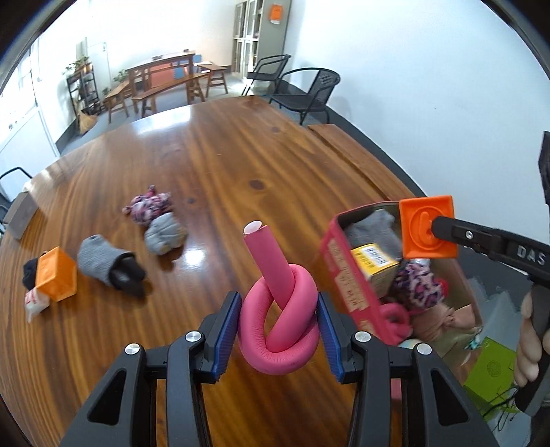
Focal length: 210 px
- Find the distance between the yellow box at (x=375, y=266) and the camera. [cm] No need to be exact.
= 20
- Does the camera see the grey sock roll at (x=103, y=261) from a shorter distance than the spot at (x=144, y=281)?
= Yes
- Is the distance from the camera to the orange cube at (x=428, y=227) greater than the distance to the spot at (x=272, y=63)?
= No
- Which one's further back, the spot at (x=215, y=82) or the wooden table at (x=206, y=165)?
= spot at (x=215, y=82)
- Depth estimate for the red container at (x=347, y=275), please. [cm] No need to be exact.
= 23
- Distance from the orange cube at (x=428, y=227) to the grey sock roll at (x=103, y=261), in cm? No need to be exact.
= 33
